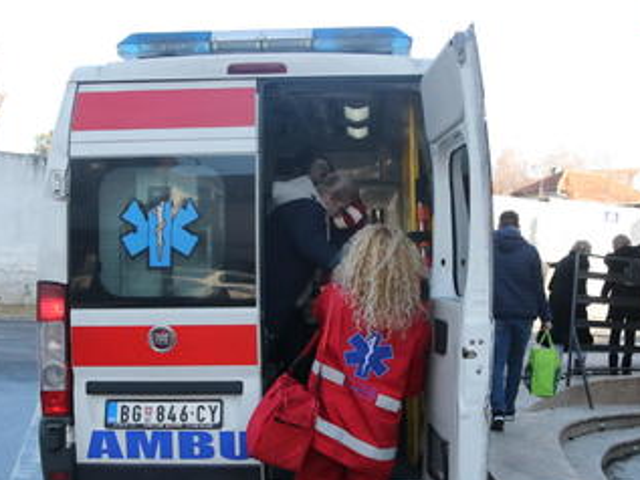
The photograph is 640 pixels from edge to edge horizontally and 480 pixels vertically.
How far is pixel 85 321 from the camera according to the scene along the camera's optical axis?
4.05 metres

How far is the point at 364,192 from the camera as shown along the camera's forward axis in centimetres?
779

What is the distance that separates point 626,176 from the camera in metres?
51.5

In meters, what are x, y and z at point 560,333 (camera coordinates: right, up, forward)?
(2.75, -1.07, 9.91)

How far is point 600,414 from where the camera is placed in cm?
827

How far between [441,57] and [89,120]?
1.64 m

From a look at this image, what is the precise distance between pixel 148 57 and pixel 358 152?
3.00m

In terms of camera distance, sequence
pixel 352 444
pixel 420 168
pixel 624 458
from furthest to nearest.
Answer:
1. pixel 624 458
2. pixel 420 168
3. pixel 352 444

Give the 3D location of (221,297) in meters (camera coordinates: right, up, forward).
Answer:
(-0.46, -0.27, 4.09)

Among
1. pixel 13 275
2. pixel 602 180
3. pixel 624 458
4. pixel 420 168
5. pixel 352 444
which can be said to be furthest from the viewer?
pixel 602 180

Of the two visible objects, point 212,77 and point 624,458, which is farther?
point 624,458

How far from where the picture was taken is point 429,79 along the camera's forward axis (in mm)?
4043

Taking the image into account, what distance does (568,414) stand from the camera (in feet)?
26.3

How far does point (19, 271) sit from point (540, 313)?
16733mm

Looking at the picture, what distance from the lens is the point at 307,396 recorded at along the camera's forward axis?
363 centimetres

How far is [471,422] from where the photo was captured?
3.57 metres

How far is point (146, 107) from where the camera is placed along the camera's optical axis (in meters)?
4.11

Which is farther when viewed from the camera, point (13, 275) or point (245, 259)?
point (13, 275)

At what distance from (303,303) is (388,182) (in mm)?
2962

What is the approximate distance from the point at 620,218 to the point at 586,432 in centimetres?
1765

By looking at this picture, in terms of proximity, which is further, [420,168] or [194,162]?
[420,168]

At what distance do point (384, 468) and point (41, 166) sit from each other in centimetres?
1956

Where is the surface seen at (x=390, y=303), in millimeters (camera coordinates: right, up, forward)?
(292, -263, 3595)
